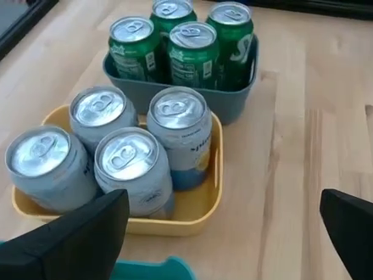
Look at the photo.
**The gripper tips — how far from the soda cans near (177, 119)?
a: 0.7 inches
b: 1.4 inches
c: 6.3 inches
d: 3.0 inches**
c

